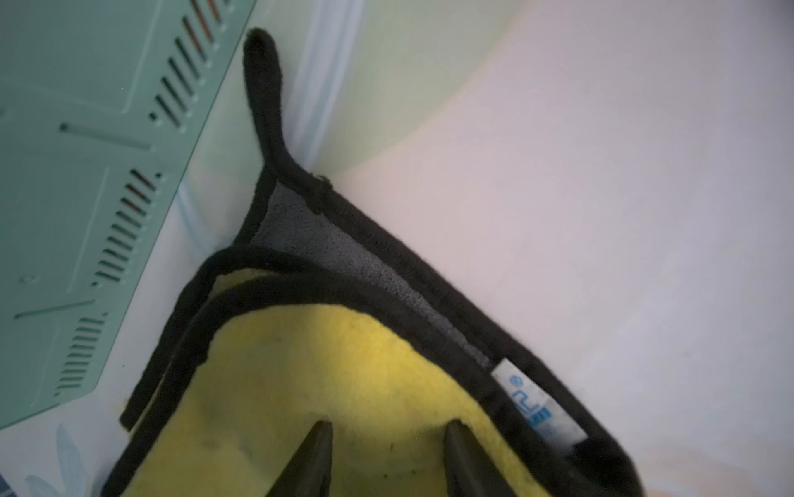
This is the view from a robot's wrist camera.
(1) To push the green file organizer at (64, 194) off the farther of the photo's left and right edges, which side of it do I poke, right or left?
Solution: left
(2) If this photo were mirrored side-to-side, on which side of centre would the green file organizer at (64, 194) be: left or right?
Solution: right
